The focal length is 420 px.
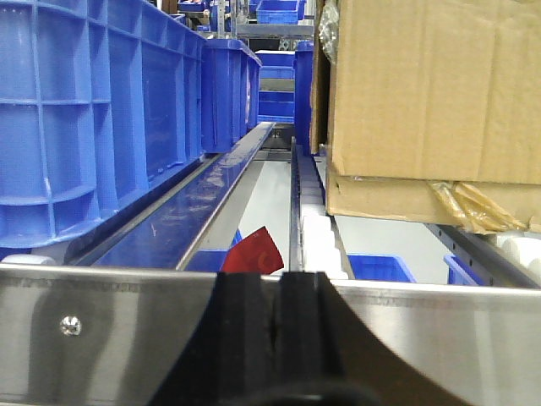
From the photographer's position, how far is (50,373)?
0.613 ft

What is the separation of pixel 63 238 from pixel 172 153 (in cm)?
24.8

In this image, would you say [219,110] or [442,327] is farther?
[219,110]

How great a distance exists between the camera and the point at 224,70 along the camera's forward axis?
62.5cm

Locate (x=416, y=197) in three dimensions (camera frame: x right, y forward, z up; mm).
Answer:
(112, 322, -6)

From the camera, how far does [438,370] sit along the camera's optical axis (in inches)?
7.31

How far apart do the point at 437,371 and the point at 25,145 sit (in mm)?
234

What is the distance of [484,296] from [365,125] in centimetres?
16.1

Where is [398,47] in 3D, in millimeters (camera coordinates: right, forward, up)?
(88, 289, 96)

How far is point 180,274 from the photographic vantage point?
187 mm

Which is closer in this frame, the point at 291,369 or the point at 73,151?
the point at 291,369

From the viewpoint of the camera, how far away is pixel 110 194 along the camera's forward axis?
1.001 feet

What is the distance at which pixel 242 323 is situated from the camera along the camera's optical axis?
8.9 cm

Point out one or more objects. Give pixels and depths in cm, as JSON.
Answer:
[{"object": "cardboard box", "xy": [431, 94], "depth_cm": 29.4}, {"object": "steel rail", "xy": [111, 331], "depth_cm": 18.6}]

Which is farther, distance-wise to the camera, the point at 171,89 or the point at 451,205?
the point at 171,89

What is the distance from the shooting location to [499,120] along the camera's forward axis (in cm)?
30.1

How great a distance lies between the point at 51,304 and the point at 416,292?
6.13 inches

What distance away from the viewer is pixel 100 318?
18.7 centimetres
